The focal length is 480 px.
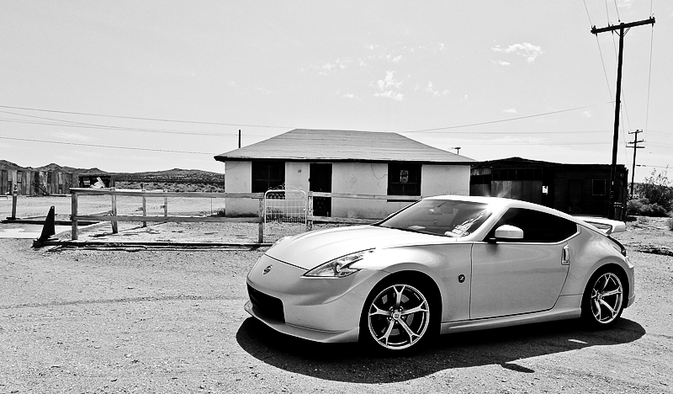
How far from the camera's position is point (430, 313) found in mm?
4156

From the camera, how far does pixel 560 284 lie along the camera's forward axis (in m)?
4.82

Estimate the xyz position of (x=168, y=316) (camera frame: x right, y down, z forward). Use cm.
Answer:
(-179, 127, 513)

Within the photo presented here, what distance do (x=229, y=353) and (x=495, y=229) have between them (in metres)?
2.66

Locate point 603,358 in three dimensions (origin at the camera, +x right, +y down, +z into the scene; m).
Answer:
(2.32, 1.40, 4.20)

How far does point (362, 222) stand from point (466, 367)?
21.8 ft

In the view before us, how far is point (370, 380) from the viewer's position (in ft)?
11.5

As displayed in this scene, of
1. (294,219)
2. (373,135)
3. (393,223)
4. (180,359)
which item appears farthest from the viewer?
(373,135)

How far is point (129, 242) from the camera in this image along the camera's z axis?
10148mm

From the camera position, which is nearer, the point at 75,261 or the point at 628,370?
the point at 628,370

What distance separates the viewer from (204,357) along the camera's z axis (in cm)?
386

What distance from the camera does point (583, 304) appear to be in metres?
5.02

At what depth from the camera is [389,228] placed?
520cm

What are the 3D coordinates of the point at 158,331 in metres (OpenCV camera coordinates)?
(-1.68, 1.27, 4.55)

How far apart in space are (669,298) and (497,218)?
13.4 ft

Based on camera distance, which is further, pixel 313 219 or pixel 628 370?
pixel 313 219

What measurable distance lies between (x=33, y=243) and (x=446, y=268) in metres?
9.21

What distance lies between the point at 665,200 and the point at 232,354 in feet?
129

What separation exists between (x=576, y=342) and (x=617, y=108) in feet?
72.9

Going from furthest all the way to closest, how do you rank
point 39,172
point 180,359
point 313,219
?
point 39,172 > point 313,219 > point 180,359

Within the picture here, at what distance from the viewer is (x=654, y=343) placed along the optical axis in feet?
15.5

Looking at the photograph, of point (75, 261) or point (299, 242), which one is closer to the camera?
point (299, 242)

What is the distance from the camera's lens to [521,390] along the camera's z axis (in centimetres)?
341
